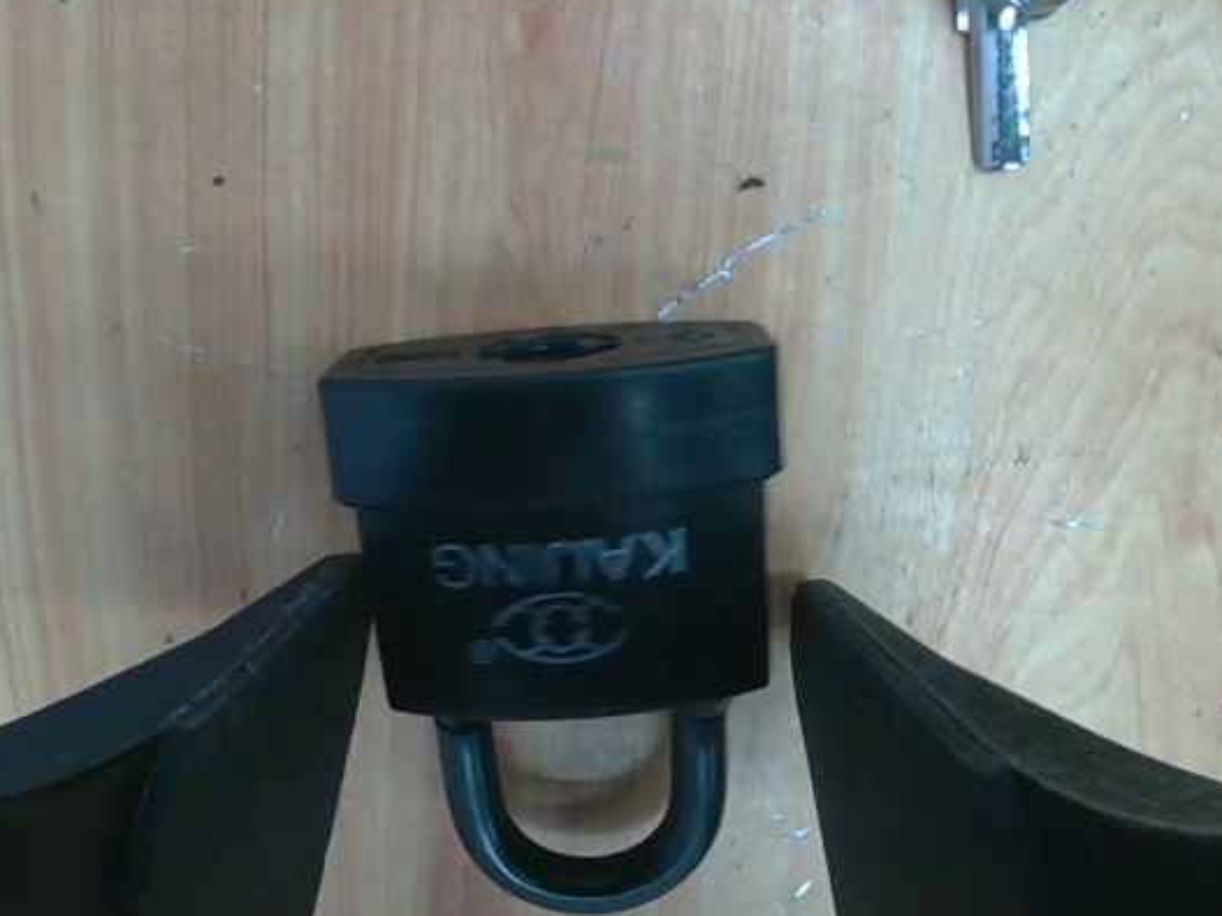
### What are the coordinates, in mm, of the black padlock in a camera-centered frame with axes x right, y up, z backward?
(-3, 1, -119)

